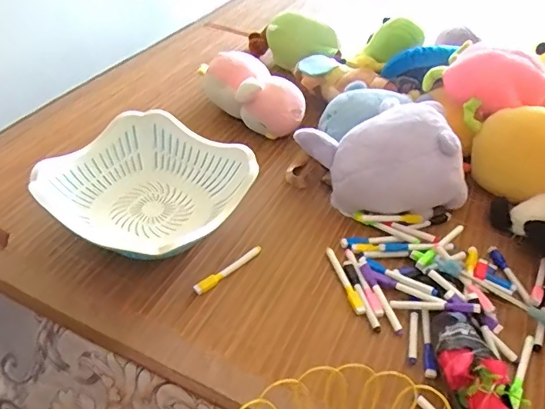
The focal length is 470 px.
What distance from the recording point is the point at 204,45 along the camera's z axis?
1166 mm

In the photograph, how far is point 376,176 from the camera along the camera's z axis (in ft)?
2.31

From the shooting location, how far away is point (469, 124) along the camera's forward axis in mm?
794

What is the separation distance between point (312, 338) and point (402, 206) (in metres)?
0.27

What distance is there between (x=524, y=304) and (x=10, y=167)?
0.81m

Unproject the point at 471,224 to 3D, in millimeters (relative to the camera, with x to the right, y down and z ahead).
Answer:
(323, 33, 767)

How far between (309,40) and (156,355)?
0.79 m

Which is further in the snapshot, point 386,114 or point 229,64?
point 229,64

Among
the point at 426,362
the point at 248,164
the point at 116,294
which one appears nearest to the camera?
the point at 426,362

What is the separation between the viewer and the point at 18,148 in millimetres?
828

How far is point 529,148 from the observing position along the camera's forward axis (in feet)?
2.47

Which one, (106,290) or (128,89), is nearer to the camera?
(106,290)

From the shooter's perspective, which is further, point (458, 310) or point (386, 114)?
point (386, 114)

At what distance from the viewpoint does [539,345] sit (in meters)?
0.59

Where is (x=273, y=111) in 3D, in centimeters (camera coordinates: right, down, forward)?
(0.2, -16.5, 83.8)

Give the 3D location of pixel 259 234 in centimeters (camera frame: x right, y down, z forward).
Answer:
(-2.0, 4.5, 71.1)

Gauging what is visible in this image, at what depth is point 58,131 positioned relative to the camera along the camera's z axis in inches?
34.84

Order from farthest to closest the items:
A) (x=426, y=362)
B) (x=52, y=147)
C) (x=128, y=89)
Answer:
1. (x=128, y=89)
2. (x=52, y=147)
3. (x=426, y=362)

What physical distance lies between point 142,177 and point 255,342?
0.35 metres

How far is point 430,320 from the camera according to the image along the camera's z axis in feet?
1.98

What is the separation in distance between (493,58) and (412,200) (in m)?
0.28

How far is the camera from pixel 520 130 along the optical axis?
749 mm

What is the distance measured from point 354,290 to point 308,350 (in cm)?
10.8
